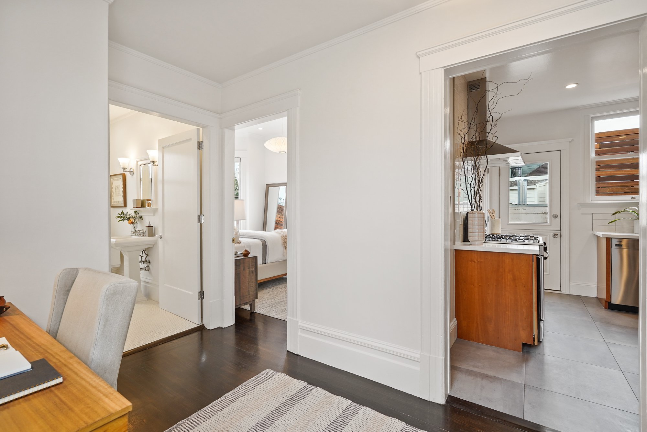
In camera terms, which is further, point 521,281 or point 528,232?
point 528,232

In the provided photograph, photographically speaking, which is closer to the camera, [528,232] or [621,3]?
[621,3]

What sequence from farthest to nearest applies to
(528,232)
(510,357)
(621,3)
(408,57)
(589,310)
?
1. (528,232)
2. (589,310)
3. (510,357)
4. (408,57)
5. (621,3)

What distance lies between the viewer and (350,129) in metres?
2.37

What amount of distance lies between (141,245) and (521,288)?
4127 millimetres

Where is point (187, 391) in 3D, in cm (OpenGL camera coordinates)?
(-91, -117, -212)

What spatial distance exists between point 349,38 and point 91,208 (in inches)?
82.2

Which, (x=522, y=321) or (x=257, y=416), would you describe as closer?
(x=257, y=416)

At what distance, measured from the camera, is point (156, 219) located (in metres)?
4.20

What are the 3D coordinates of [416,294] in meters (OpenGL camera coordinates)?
(0.61, -0.52, -2.08)

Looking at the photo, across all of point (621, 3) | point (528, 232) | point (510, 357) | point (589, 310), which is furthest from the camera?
point (528, 232)

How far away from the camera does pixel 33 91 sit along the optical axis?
1691 millimetres

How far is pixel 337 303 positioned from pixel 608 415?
174 cm

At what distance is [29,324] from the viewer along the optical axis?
4.09 ft

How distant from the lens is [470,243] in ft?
9.75

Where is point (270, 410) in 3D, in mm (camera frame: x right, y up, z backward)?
(-315, -1165, -1898)

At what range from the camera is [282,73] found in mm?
2791

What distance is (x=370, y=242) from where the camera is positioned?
2.29 m

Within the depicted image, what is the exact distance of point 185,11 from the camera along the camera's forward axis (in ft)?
6.93

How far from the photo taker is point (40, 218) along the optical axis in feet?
5.62

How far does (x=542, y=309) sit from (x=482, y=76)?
7.57ft

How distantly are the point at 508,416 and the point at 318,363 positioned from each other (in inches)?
51.1

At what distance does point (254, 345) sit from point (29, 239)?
5.89 ft
